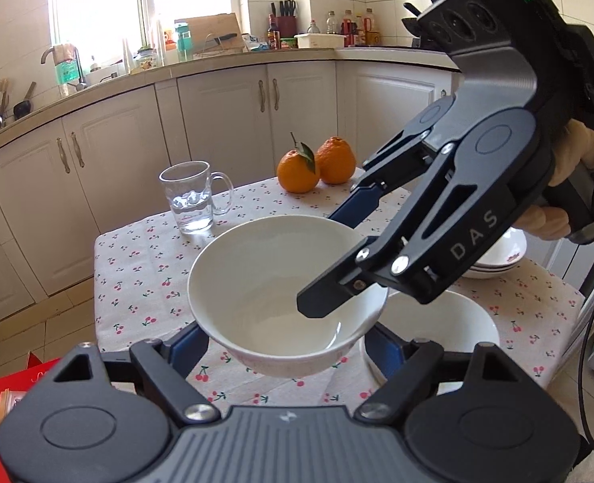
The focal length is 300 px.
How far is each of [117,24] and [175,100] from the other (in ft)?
2.515

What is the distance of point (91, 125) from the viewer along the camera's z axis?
32.18 inches

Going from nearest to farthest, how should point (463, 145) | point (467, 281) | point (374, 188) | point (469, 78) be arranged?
1. point (463, 145)
2. point (469, 78)
3. point (374, 188)
4. point (467, 281)

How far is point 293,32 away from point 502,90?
172.9cm

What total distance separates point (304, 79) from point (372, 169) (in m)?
1.225

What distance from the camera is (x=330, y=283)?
0.124m

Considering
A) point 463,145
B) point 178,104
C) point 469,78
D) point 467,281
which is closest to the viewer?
point 463,145

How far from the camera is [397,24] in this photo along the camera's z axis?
4.249ft

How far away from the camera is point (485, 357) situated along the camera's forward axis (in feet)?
0.255

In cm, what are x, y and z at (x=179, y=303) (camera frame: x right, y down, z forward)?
(-13.7, 7.1, 32.6)

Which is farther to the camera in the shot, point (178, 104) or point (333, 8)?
point (333, 8)

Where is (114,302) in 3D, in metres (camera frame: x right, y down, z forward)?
(-0.231, 0.076, 0.323)

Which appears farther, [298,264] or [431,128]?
[298,264]

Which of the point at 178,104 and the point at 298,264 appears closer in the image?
the point at 298,264

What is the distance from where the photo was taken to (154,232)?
1.497ft

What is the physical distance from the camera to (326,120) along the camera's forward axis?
1.375 metres

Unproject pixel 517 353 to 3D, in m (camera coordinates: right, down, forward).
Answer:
(0.233, 0.114, 0.233)

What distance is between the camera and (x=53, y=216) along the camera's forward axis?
0.858 metres

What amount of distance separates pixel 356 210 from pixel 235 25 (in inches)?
64.25

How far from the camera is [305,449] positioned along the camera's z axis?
45 millimetres

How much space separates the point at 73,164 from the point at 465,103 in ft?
3.823

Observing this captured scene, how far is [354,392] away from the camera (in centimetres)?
22.9

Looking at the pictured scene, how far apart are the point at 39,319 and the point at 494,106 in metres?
1.572
